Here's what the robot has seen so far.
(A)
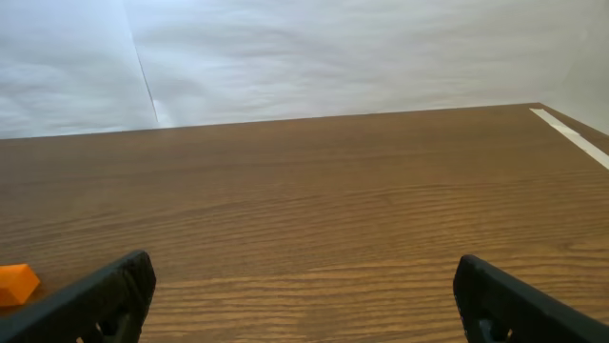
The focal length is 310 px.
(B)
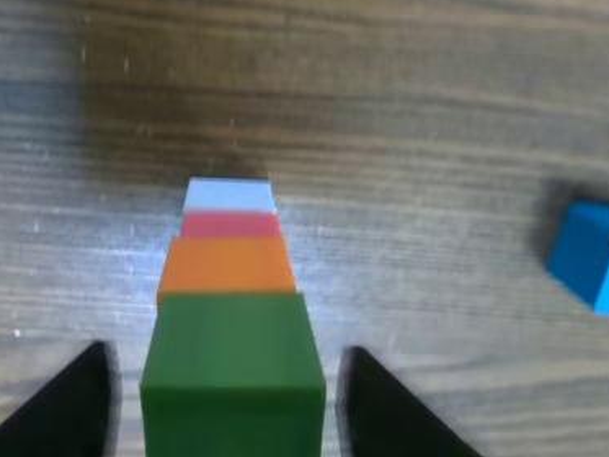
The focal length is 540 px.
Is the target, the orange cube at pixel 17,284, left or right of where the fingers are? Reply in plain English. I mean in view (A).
Going by the photo, left.

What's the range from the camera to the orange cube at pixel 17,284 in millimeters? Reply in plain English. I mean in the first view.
That's 283 millimetres.

